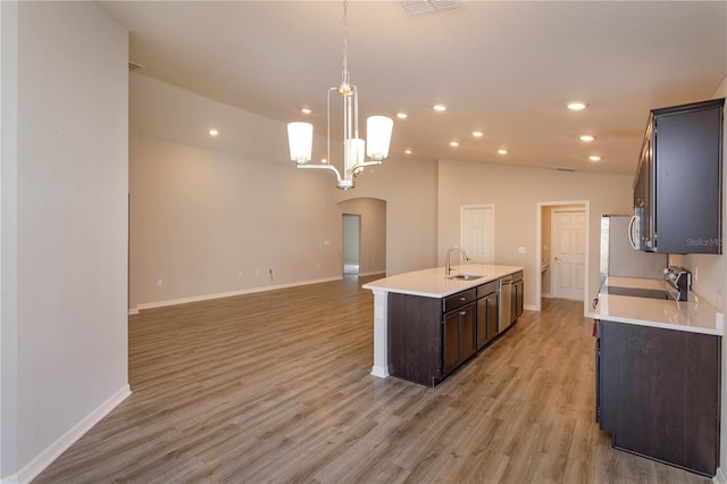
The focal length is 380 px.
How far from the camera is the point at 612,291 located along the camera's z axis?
393 centimetres

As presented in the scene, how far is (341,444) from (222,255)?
6.45 m

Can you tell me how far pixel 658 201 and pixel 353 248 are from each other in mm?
13035

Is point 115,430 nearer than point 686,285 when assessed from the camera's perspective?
Yes

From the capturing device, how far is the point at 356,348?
463cm

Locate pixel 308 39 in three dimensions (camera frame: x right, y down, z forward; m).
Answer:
(-0.37, -1.36, 2.54)

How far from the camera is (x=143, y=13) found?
264 cm

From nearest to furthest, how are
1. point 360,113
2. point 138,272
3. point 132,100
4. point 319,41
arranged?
point 319,41 → point 360,113 → point 132,100 → point 138,272

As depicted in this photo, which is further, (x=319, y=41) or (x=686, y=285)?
(x=686, y=285)

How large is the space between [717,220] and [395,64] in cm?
218

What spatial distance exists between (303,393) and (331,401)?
29cm

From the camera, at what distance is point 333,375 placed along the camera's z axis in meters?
3.77

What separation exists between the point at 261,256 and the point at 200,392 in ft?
19.3

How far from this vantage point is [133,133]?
6.57 metres

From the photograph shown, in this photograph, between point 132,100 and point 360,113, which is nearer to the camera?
point 360,113

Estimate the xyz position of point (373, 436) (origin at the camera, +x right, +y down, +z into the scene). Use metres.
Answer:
(0.07, 1.36, 2.64)

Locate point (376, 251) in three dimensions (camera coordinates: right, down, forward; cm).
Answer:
(46, 34, 1329)

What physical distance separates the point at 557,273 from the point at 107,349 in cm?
828

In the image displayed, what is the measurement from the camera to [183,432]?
8.79 feet

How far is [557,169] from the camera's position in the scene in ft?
22.0

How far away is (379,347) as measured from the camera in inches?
149

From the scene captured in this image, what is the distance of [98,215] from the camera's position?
2.80m

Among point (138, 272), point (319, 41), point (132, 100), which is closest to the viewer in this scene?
point (319, 41)
